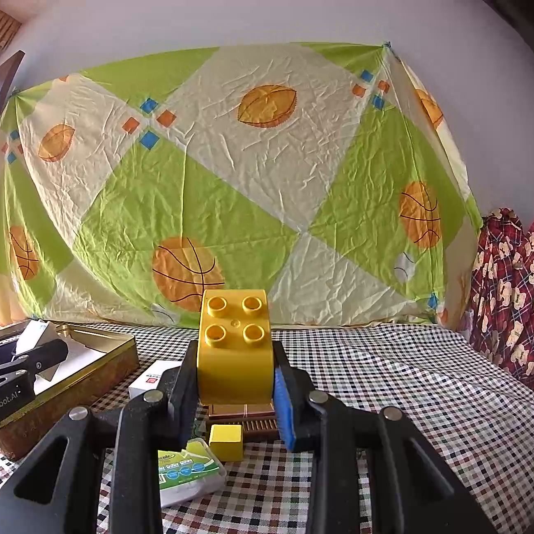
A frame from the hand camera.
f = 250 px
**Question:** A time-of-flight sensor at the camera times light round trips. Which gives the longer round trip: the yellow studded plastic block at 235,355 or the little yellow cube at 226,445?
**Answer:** the little yellow cube

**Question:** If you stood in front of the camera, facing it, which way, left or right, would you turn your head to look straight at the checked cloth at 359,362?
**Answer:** left

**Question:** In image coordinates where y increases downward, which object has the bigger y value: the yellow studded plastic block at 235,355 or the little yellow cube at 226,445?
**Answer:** the little yellow cube

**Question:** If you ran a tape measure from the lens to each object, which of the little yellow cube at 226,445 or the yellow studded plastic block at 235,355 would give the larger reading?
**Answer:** the little yellow cube

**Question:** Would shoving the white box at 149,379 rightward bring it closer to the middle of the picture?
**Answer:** yes

